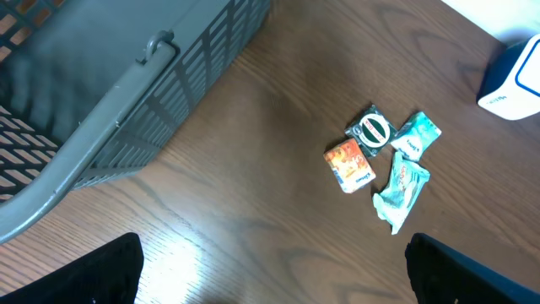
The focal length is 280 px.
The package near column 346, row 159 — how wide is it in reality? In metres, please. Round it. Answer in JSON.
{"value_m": 0.05}
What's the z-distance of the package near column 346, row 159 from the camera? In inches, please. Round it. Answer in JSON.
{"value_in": 17}
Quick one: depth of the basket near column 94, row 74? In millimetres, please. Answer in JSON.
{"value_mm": 390}
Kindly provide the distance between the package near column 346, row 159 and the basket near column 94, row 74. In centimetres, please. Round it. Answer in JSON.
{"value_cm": 39}
